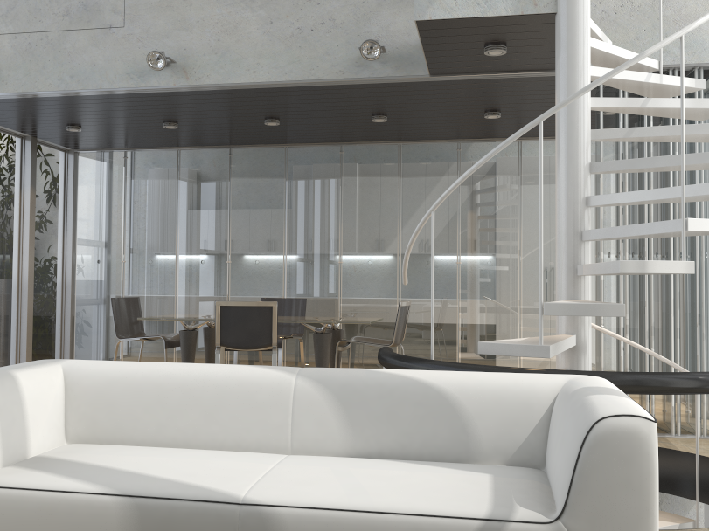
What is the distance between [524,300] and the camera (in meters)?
8.54

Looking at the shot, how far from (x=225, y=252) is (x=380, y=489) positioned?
669cm

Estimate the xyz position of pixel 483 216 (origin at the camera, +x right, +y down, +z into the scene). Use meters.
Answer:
(1.43, -0.55, 8.61)

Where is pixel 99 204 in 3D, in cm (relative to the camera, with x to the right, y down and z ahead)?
(-312, -74, 937)

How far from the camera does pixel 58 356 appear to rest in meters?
9.32

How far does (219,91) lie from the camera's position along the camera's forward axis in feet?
21.3

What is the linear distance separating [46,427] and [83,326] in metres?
6.47

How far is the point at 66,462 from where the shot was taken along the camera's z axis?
2946 millimetres

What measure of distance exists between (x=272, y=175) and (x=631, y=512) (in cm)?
717

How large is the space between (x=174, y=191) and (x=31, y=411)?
6.32 meters

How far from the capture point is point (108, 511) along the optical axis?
8.53 ft

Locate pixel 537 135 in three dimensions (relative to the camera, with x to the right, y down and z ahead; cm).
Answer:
(197, -140, 839)

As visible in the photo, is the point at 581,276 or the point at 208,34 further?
the point at 208,34

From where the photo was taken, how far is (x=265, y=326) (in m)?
6.79

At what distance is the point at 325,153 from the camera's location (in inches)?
351

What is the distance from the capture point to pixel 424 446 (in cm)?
311

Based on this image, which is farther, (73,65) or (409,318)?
(409,318)

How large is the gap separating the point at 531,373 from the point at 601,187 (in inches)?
105

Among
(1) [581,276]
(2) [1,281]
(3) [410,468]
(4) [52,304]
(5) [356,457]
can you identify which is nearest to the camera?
(3) [410,468]

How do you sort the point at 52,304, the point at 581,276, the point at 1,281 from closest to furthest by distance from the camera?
the point at 581,276 → the point at 1,281 → the point at 52,304

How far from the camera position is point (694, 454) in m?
5.10

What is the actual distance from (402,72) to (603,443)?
4.21 meters

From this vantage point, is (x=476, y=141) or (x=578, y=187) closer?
(x=578, y=187)
